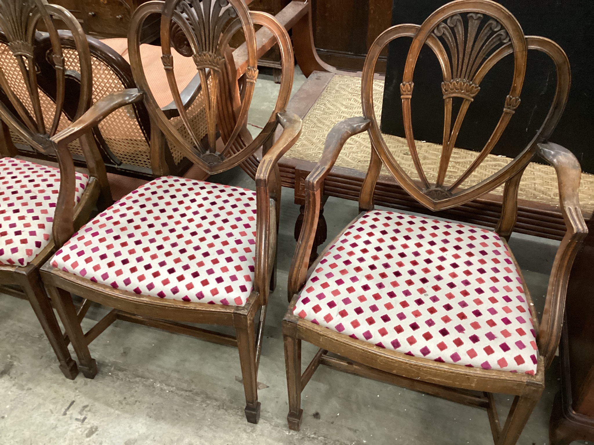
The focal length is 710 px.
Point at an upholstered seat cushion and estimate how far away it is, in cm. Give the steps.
Location: (424, 292)
Edges: (319, 264), (531, 321)
Apparent size = √((531 − 319)² + (321 − 264)²) = 220 px
Real size ≈ 46.7 cm
Distance = focal length × real size / apparent size = 710 × 46.7 / 220 = 150.7 cm
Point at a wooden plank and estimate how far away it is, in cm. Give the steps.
Location: (407, 382)
Edges: (320, 360), (487, 404)
Apparent size = √((487 − 320)² + (404 − 360)²) = 173 px
Real size ≈ 40.7 cm
Distance = focal length × real size / apparent size = 710 × 40.7 / 173 = 167.0 cm
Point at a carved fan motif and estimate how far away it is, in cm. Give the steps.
Location: (461, 85)
Edges: (436, 200), (475, 12)
Apparent size = √((475 − 436)² + (200 − 12)²) = 192 px
Real size ≈ 42.4 cm
Distance = focal length × real size / apparent size = 710 × 42.4 / 192 = 156.8 cm
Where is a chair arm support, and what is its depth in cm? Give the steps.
Location: (565, 247)
Edges: (546, 366), (569, 151)
Apparent size = √((569 − 546)² + (366 − 151)²) = 216 px
Real size ≈ 43.1 cm
Distance = focal length × real size / apparent size = 710 × 43.1 / 216 = 141.7 cm
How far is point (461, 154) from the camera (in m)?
2.151
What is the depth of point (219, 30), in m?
1.602
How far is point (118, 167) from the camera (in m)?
2.175
